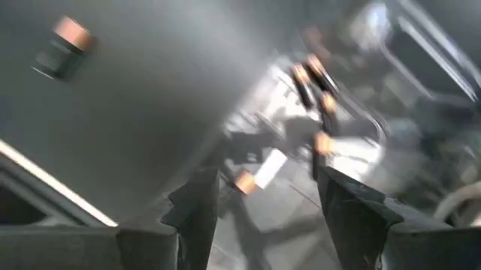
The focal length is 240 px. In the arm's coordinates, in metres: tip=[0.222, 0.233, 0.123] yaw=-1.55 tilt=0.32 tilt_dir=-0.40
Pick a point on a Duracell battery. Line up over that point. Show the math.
Duracell battery: pixel (57, 58)
Going straight down, the gripper lands at: (235, 146)
Error right in the image ≈ -0.153 m
Error up in the image ≈ 0.077 m
Image right, in the arm's axes = (cos(yaw), sin(yaw)) = (cos(-1.55), sin(-1.55)) = (0.021, -1.000)
Image up, in the arm's axes = (-sin(yaw), cos(yaw)) = (1.000, 0.021)
Move = error right × image right + error up × image up = -0.153 × (0.021, -1.000) + 0.077 × (1.000, 0.021) = (0.074, 0.155) m
New position = tip + move = (0.222, 0.233) + (0.074, 0.155) = (0.296, 0.388) m
Length of the move = √(0.074² + 0.155²) = 0.172 m
Lined up before moving (within 0.02 m)? 0.172 ≥ 0.02, so no
